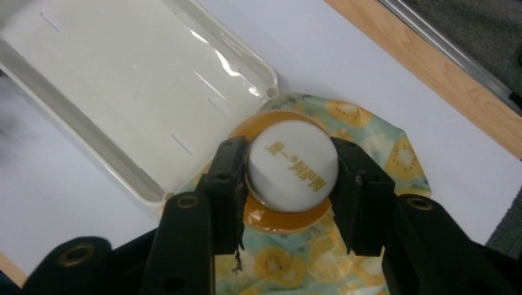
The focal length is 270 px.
Do you know how wide the white cap at pixel column 292, row 167 is, in millimeters?
Answer: 31 mm.
